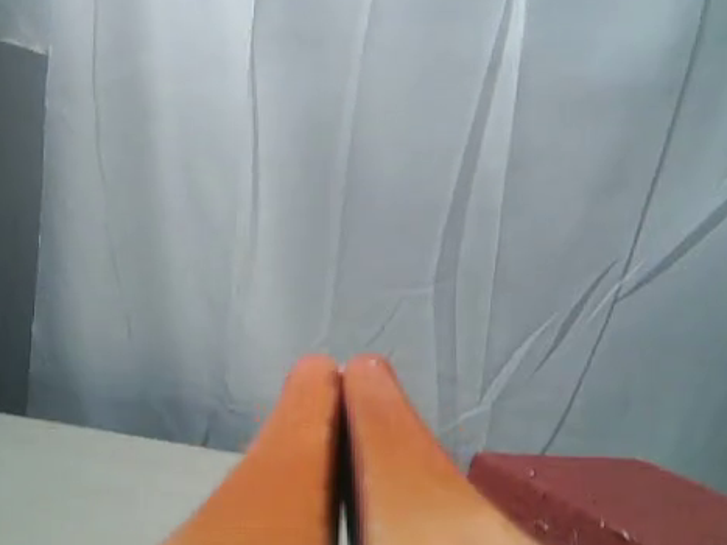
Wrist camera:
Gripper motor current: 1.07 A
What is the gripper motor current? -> The gripper motor current is 1.07 A.
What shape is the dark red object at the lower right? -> It is a block shape, roughly like a rectangular box.
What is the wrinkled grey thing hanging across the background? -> It looks like a hanging sheet of fabric, like a curtain.
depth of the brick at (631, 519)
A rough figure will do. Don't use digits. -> Forty-two centimetres.
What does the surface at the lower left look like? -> It is a plain, pale, flat surface, like a tabletop.
